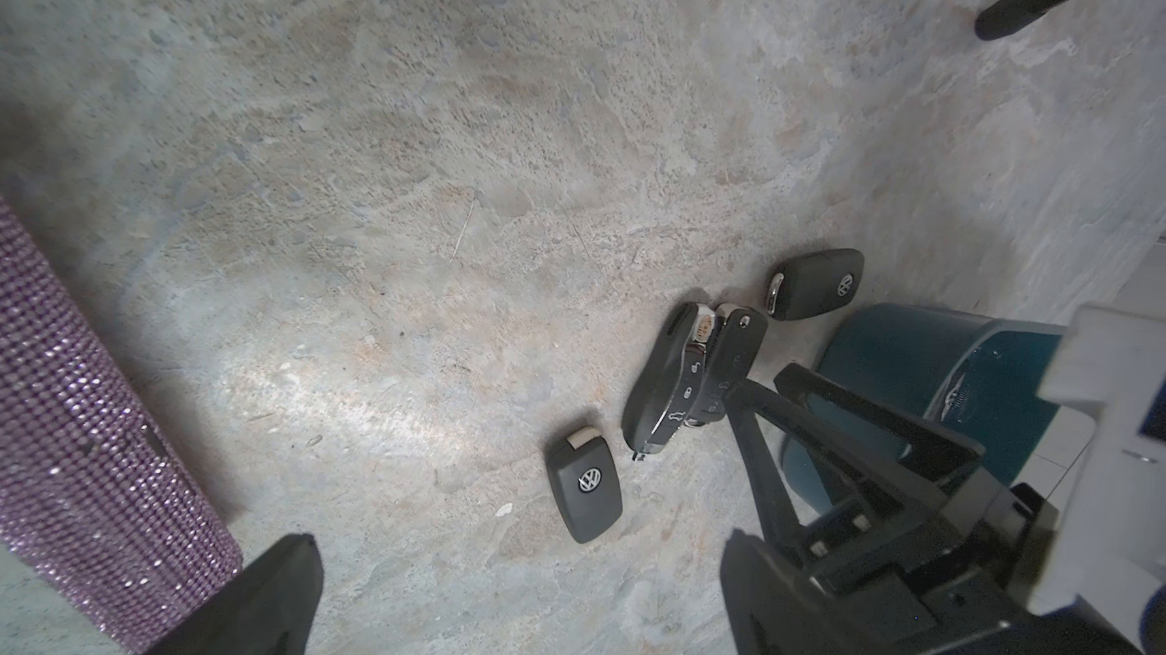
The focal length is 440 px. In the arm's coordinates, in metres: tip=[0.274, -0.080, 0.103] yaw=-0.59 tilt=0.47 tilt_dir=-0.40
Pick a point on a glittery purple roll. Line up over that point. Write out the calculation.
Glittery purple roll: pixel (41, 444)
Spot straight below the gripper: (418, 357)
Error right in the picture: about -0.094 m
Error up in the picture: about 0.018 m (as if seen from straight overhead; perspective puts the point's pixel below the landing spot)
Picture right, in the arm's axes = (cos(yaw), sin(yaw)) = (cos(-0.59), sin(-0.59)) = (0.831, -0.556)
Picture up, in the arm's axes = (-sin(yaw), cos(yaw)) = (0.556, 0.831)
Move = error right * picture right + error up * picture up = -0.094 * (0.831, -0.556) + 0.018 * (0.556, 0.831) = (-0.068, 0.067) m
Target = tip + move = (0.274, -0.080) + (-0.068, 0.067) = (0.206, -0.013) m
Length of the move = sqrt((-0.068)^2 + 0.067^2) = 0.095 m
Already lined up (within 0.02 m)? 0.095 >= 0.02, so no
